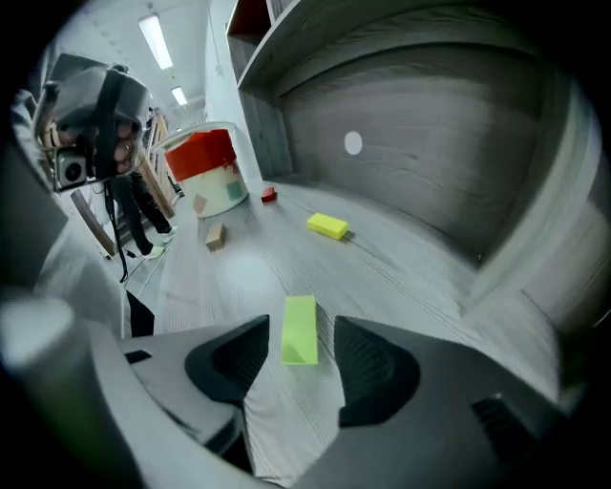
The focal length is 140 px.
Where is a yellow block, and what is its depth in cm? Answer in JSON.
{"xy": [328, 224], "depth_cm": 21.7}
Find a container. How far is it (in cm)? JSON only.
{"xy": [202, 154], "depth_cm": 25.4}
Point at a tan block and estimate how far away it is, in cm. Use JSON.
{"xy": [217, 237], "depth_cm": 24.1}
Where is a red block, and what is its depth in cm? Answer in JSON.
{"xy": [269, 194], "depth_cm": 35.1}
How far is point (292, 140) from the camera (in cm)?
43.6
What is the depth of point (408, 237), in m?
0.193
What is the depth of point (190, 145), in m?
0.229
